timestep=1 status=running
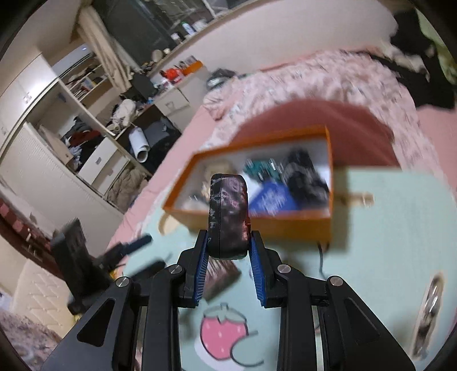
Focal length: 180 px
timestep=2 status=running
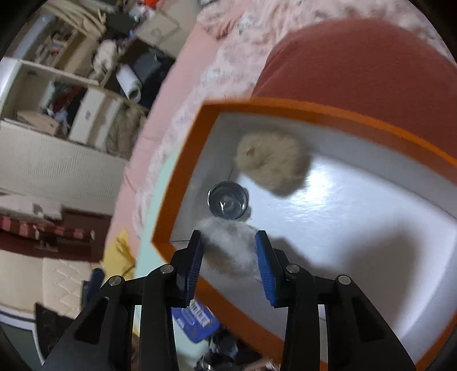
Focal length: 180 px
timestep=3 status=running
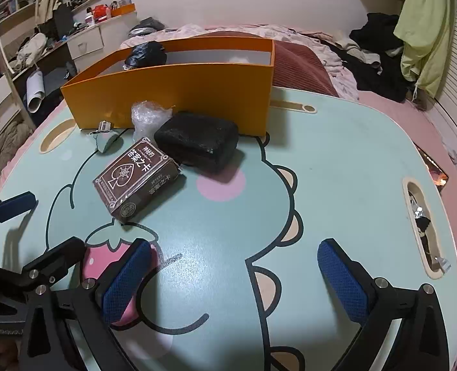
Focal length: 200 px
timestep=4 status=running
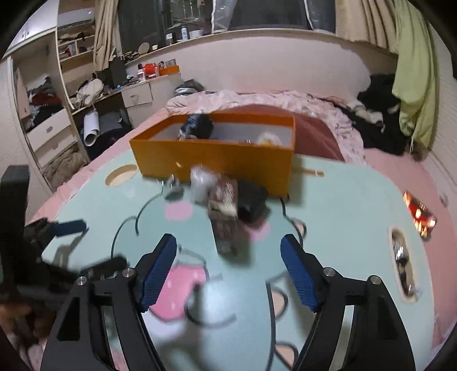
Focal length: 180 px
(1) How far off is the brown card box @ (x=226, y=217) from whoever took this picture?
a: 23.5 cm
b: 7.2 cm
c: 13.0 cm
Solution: c
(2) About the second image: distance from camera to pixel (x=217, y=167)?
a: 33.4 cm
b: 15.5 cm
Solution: b
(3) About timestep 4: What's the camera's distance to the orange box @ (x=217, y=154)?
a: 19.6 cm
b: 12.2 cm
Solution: a
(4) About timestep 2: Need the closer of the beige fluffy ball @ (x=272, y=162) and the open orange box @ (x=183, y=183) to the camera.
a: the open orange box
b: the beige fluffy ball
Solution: b
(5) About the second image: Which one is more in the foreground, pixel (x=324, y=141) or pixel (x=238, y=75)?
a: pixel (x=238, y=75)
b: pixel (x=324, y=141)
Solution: b
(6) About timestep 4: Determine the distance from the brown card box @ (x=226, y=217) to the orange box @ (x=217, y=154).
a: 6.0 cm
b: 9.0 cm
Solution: b
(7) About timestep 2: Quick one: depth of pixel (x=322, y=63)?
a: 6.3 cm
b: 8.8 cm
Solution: b
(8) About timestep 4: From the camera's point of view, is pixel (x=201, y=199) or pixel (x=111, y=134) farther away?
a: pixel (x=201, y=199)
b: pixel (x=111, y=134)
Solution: b
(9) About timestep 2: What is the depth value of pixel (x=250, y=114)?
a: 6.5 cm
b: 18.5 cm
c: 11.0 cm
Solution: c
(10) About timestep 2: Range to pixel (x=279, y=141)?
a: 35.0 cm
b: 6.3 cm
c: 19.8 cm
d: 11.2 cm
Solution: d
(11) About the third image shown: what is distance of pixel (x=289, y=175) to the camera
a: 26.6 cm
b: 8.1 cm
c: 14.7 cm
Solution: c
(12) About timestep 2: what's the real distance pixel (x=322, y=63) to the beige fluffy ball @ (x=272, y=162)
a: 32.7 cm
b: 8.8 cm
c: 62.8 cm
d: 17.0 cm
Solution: b
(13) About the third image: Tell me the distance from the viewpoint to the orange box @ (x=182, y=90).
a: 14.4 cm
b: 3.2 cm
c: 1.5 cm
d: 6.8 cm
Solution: a
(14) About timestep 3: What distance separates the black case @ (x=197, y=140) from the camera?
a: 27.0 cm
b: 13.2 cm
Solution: b
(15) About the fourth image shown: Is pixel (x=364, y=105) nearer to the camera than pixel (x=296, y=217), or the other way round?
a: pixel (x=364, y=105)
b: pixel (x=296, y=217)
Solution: b
